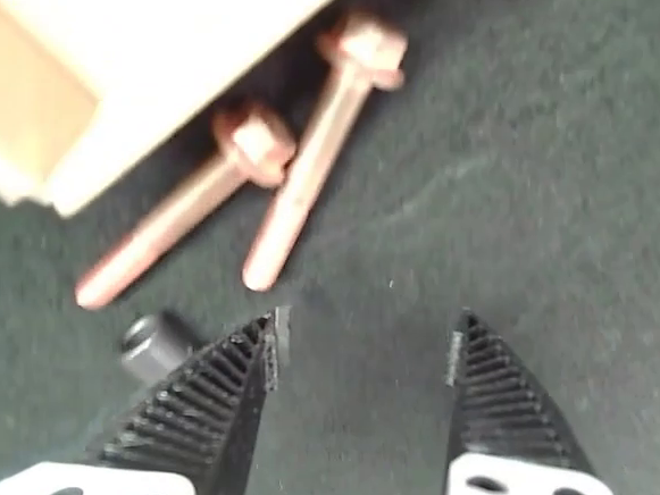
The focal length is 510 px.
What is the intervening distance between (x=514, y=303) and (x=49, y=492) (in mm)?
135

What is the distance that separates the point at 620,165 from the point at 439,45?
61 millimetres

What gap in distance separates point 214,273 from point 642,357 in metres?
0.148

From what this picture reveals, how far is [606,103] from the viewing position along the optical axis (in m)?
0.129

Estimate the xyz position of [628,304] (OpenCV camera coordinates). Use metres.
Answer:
(0.096, 0.019, 0.164)

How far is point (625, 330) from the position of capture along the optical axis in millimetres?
170

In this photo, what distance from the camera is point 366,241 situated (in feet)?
0.488

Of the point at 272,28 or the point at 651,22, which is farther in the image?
the point at 651,22

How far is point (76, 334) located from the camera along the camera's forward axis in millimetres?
164

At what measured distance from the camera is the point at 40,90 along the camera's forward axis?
10.9 cm

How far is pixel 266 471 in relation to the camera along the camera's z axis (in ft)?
0.673

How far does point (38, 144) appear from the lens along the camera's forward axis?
0.102 metres

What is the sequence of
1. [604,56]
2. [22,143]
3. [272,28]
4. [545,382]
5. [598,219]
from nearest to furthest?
[272,28] → [22,143] → [604,56] → [598,219] → [545,382]

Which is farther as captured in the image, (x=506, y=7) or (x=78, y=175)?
(x=506, y=7)

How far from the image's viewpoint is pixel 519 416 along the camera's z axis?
3.61 inches

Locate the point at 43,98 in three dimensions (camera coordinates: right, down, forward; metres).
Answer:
(-0.059, -0.031, 0.108)

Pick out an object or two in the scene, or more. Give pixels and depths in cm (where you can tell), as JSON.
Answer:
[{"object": "dark sleeve", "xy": [156, 343], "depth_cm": 15.2}, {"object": "cardboard box", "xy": [147, 81]}]

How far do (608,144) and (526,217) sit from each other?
0.091 ft
